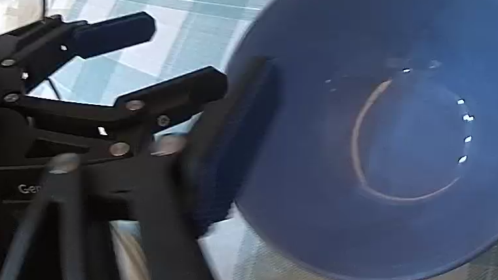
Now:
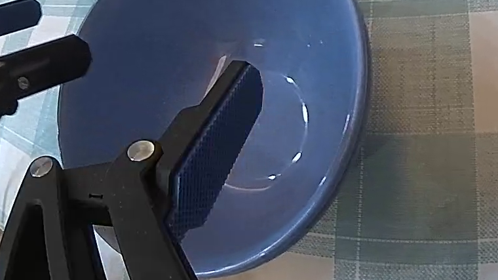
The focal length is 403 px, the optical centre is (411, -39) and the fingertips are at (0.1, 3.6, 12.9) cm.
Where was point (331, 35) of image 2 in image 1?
out of view
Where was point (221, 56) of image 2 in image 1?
[391, 72]
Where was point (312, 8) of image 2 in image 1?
[494, 38]
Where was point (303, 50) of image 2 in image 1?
[480, 74]
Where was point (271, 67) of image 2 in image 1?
[444, 88]
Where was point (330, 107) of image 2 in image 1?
out of view
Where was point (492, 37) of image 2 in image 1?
out of view
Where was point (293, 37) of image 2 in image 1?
[471, 62]
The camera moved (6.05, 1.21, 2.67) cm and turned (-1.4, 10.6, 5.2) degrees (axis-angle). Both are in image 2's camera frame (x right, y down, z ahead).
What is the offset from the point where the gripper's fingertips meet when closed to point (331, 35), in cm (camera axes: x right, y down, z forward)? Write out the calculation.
In image 1: out of view, so can't triangulate
Estimated depth ≈ 19.5 cm
Right of the camera ≈ -4.0 cm
Down from the camera ≈ 3.7 cm
From the fingertips = (right, down, depth) − fingertips = (-4.0, 3.7, 19.5) − (0.1, 3.6, 12.9) = (-4.1, 0.1, 6.6) cm
Would closing now pinch that exact spot? no
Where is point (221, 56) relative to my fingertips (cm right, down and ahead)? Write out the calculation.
In image 1: (391, 72)
Lens distortion: too large to triangulate
Estimated depth ≈ 23.9 cm
Right of the camera ≈ -12.5 cm
Down from the camera ≈ 6.3 cm
From the fingertips = (right, down, depth) − fingertips = (-12.5, 6.3, 23.9) − (0.1, 3.6, 12.9) = (-12.6, 2.7, 11.0) cm
Would closing now pinch that exact spot? no
